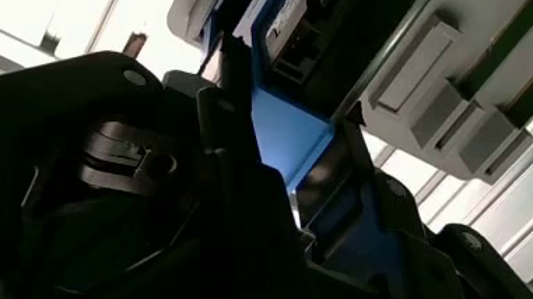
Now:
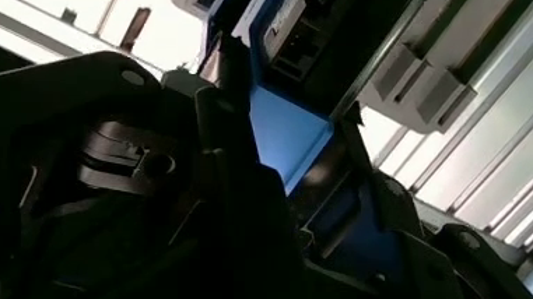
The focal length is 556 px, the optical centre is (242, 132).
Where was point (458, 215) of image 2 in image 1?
hidden
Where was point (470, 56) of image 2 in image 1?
[526, 92]
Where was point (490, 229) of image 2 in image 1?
out of view
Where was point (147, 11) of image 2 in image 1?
[142, 38]
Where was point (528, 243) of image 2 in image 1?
out of view
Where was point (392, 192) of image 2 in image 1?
on the gripper
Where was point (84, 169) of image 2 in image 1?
on the gripper
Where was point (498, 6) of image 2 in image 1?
out of view
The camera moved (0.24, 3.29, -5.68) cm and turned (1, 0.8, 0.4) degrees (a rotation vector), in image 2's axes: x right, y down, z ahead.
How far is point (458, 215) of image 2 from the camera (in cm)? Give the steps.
In image 1: hidden, so can't triangulate
Depth ≈ 43.9 cm
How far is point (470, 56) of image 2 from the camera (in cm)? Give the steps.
In image 1: (526, 92)
Lens distortion: small
Without the rotation = (526, 92) rotated by (-1, -0.8, -0.4) degrees = (516, 100)
Shift in x = 516 − 470 = 46 px
Pixels from centre = 516 − 242 = 274 px
Depth = (focal length × move right − pixels from centre × move ahead) / shift = (556 × 0.24 − 274 × (-5.68)) / 46 = (133.44 − (-1556.32)) / 46 = 1689.76 / 46 = 36.7 cm
